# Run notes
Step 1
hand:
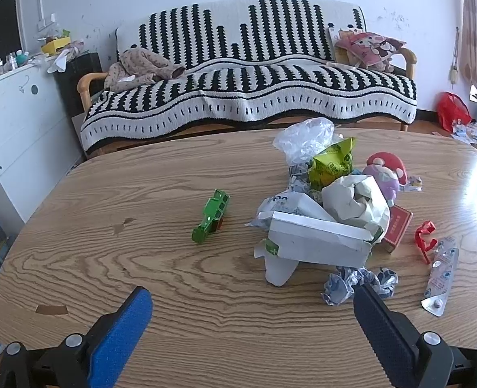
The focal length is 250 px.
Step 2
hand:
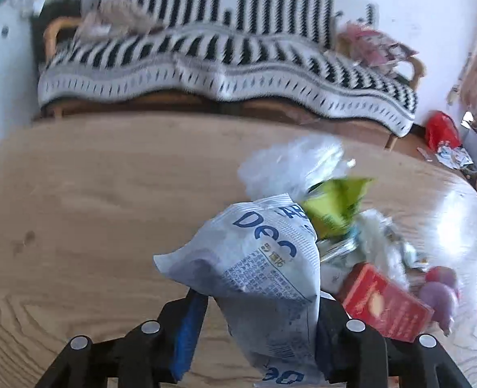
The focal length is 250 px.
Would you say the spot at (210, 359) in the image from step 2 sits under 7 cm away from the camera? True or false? False.
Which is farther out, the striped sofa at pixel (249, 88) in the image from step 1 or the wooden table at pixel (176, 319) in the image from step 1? striped sofa
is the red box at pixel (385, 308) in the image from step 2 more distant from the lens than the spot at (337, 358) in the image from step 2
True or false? True.
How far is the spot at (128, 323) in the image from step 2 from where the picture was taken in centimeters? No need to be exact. 17
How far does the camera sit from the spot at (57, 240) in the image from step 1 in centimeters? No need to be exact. 35
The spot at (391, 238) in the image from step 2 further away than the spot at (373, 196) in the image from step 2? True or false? False.
